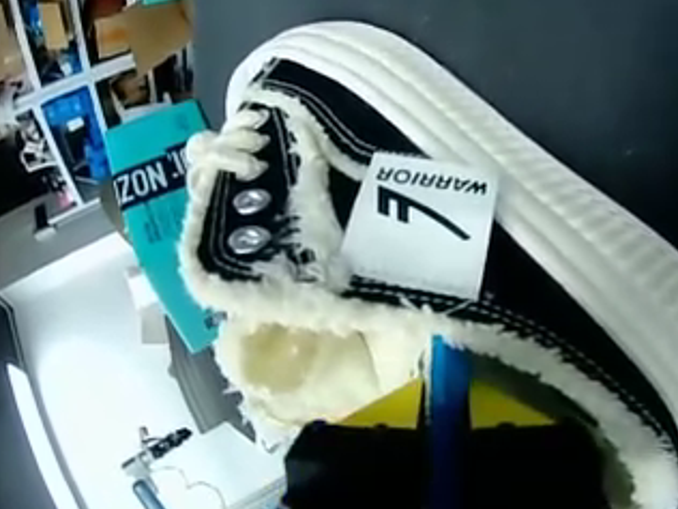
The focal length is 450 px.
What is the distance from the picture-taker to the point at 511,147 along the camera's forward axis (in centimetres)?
12.5

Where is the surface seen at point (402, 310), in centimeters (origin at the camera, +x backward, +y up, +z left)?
(-9.8, -1.2, -1.4)

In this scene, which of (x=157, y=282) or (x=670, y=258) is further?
(x=157, y=282)

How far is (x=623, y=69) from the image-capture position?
89mm

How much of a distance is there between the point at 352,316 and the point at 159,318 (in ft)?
12.315

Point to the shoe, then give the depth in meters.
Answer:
(516, 258), 0.104 meters

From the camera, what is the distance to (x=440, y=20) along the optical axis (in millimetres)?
139

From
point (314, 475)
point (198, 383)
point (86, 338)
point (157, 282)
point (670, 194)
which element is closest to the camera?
point (314, 475)

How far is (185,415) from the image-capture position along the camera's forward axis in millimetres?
3165

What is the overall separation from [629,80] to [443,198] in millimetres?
58

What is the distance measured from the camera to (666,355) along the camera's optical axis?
8.1 cm

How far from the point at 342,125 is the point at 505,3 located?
0.065 meters

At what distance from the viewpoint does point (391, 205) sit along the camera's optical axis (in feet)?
0.376

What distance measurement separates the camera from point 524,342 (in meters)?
0.089

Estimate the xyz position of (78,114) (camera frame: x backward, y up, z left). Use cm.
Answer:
(-261.4, 85.9, 183.5)

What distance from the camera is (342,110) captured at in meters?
0.146

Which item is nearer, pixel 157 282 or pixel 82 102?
pixel 157 282
